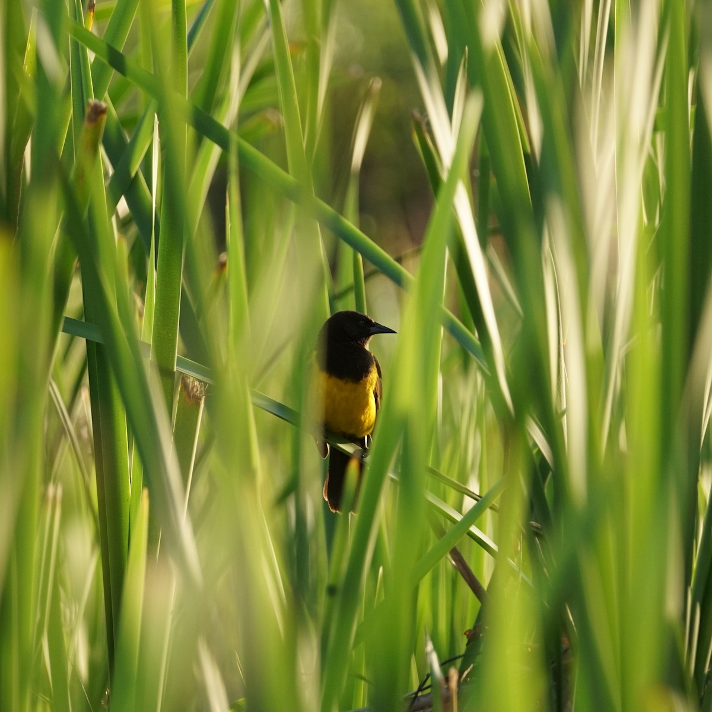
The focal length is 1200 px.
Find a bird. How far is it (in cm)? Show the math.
Location: (346, 391)
Edges: (339, 510), (352, 311)
Size in pixels = sqrt((352 - 339)^2 + (510 - 311)^2) = 199 px
Actual size ≈ 14.5 cm
Depth = focal length * actual size / size in pixels = 1200 * 14.5 / 199 = 87.4 cm
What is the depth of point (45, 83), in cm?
44.9
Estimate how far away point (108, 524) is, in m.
0.501
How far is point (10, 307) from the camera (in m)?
0.440
